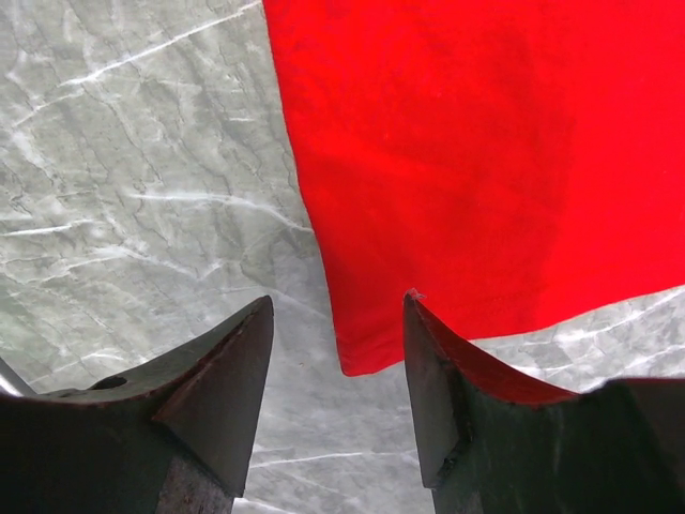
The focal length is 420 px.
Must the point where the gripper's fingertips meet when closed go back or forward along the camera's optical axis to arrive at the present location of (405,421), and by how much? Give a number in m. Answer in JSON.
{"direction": "forward", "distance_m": 0.054}

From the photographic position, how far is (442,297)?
0.164 meters

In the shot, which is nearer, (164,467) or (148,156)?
(164,467)

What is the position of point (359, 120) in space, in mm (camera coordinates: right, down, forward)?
(2, -41, 127)

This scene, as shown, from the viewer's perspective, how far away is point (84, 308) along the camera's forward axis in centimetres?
15.1

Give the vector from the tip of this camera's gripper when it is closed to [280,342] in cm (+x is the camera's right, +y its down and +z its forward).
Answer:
(-2.3, 1.7, 2.0)

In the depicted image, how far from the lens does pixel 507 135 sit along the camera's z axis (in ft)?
0.440

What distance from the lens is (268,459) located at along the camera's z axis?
206 mm

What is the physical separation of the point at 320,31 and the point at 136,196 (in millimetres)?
76

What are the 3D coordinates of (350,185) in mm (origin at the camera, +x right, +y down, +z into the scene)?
(0, -22, 137)

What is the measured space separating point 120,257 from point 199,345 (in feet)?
0.213

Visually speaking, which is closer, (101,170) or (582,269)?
(101,170)

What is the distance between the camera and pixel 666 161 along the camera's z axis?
0.477 feet

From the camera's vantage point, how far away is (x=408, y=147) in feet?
0.436

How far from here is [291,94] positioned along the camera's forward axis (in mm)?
122

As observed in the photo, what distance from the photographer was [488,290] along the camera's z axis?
0.539 ft

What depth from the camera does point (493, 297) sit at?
16.6 cm

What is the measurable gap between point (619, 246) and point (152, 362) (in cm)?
16.5

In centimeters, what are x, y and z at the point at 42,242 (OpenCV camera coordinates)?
(-10.1, -0.4, 13.7)

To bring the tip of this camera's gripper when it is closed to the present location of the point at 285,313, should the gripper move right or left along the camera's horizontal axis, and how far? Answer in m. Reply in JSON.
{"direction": "left", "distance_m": 0.020}

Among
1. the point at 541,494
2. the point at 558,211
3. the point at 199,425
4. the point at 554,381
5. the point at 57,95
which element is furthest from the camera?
the point at 554,381

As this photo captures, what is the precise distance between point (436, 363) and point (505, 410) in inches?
1.53

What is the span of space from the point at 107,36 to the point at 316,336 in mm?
120

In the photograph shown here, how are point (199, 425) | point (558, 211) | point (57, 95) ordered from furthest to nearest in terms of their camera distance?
point (558, 211) → point (57, 95) → point (199, 425)

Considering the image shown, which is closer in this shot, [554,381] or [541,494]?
[541,494]

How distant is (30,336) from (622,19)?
0.731 feet

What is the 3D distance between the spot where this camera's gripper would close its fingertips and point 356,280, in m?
0.013
